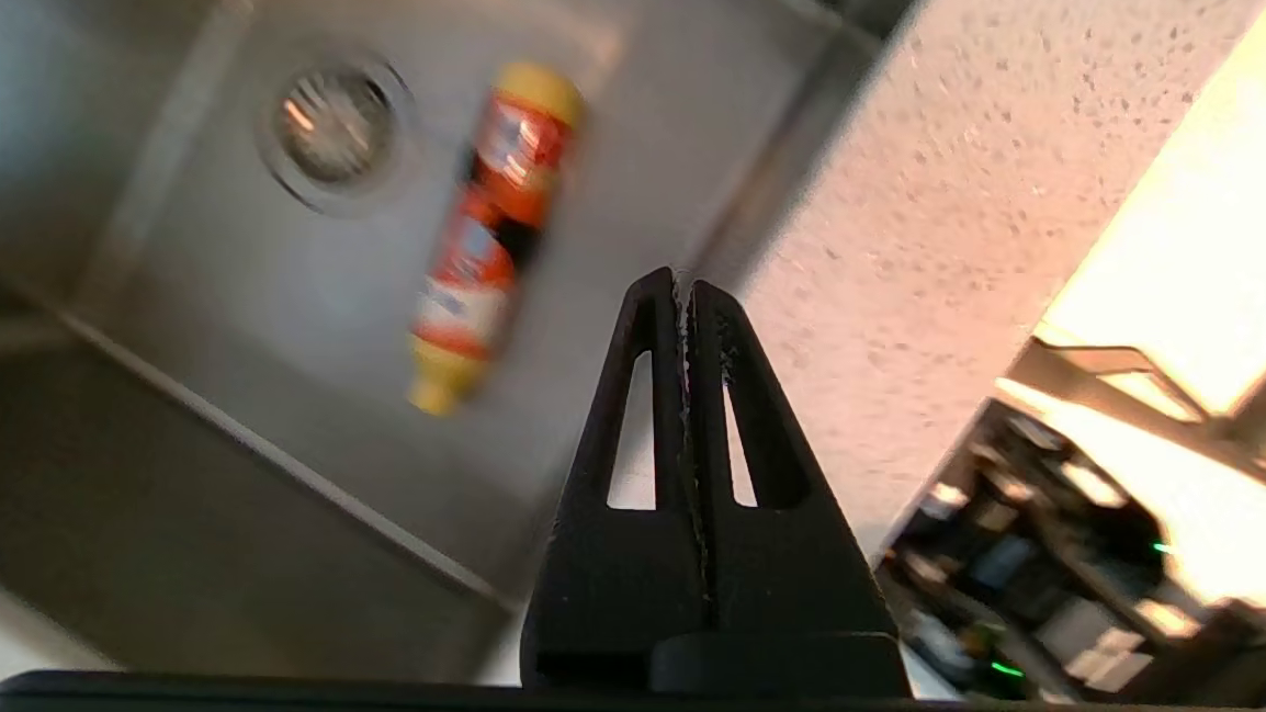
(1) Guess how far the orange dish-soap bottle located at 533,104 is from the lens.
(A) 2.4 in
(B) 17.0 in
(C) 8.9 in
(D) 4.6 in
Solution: B
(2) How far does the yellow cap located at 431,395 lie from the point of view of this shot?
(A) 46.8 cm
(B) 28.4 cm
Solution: A
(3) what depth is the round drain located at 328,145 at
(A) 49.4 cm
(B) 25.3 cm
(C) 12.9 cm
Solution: A
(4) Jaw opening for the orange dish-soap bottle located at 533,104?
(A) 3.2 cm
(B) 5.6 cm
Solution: B
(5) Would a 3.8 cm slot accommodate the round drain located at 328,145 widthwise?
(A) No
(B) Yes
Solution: A
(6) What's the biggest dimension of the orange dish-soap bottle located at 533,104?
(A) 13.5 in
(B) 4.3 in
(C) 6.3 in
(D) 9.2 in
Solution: D
